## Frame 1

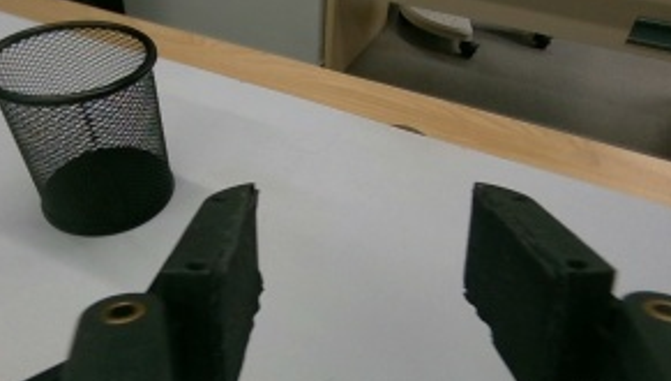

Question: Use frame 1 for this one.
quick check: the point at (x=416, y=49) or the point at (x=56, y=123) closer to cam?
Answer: point at (x=56, y=123)

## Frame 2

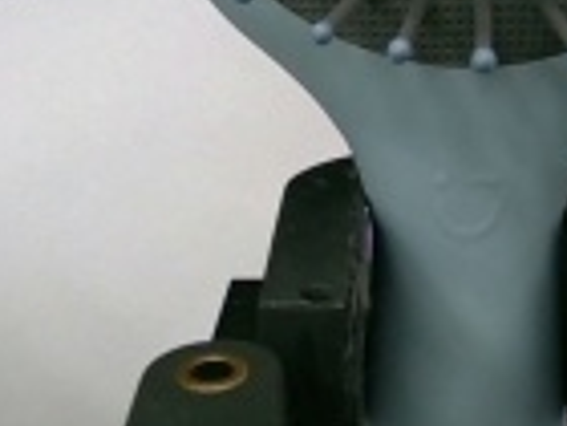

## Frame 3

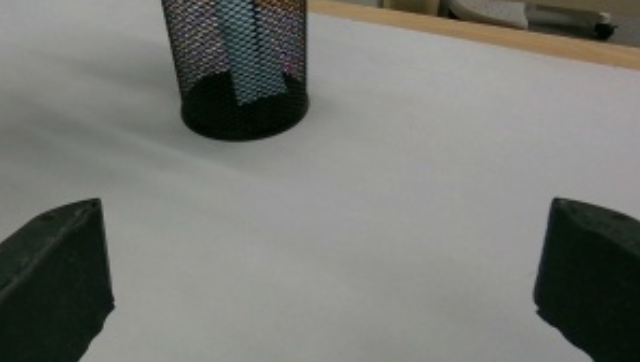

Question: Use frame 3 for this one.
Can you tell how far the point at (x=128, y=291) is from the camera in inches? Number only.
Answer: 7.4

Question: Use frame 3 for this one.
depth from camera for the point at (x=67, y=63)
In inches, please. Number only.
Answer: 14.2

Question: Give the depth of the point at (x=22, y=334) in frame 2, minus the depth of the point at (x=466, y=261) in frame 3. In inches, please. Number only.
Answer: 2.8

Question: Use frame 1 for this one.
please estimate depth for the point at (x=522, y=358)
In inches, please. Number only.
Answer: 3.2

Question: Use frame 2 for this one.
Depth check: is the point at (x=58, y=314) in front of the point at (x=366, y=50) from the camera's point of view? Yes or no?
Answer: No.

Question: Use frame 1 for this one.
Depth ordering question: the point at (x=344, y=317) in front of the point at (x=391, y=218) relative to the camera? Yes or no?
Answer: Yes.

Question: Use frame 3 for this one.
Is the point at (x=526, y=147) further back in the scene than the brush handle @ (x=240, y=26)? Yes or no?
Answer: Yes.

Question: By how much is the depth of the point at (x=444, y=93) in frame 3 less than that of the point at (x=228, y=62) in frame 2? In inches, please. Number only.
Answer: 3.3

